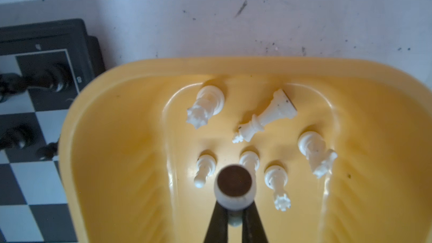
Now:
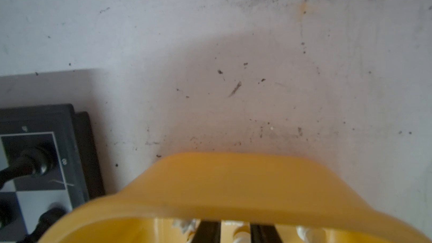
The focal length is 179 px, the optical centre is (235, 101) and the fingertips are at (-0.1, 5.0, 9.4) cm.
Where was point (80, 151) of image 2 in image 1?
[94, 68]
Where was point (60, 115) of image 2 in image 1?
[72, 30]
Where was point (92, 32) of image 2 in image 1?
out of view
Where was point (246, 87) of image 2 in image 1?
[252, 6]
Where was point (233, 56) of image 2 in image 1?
out of view
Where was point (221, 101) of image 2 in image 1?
[227, 22]
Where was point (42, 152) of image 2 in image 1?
[58, 68]
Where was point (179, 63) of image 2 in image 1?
out of view
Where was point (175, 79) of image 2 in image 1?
[181, 0]
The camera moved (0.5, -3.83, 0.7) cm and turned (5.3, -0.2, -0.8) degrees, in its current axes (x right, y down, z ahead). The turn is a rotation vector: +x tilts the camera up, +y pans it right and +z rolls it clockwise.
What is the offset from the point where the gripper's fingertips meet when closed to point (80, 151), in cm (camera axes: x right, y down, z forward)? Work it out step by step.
Match in image 1: (94, 68)
Lens distortion: small, but non-square pixels can throw off triangulation
Estimated depth: about 10.7 cm
Right of the camera: about -9.3 cm
Down from the camera: about 2.8 cm
From the fingertips = (right, down, depth) - fingertips = (-9.3, 2.8, 10.7) - (-0.1, 5.0, 9.4) = (-9.2, -2.2, 1.3) cm
If I closed now, would that point be between the fingertips? no
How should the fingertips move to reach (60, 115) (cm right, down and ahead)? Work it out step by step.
Match in image 1: (72, 30)
Lens distortion: small
With the camera's turn undone = (72, 30) rotated by (-5.3, 0.2, 0.8) degrees = (79, 47)
Parallax in y = 47 - 115 = -68 px
Pixels from centre = 47 - 101 = -54 px
Depth = (focal length * move down - pixels from centre * move ahead) / parallax = (179 * (-3.83) - (-54) * 0.7) / (-68) = (-685.57 - (-37.8)) / (-68) = -647.77 / (-68) = 9.5 cm
Right of the camera = (x - centre x) * depth / focal length = (60 - 235) * 9.5 / 179 = -9.3 cm
Down from the camera = (y - centre y) * depth / focal length = (115 - 101) * 9.5 / 179 = 0.7 cm
From the fingertips = (right, down, depth) - fingertips = (-9.3, 0.7, 9.5) - (-0.1, 5.0, 9.4) = (-9.2, -4.3, 0.1) cm
If I closed now, would that point be between the fingertips? no
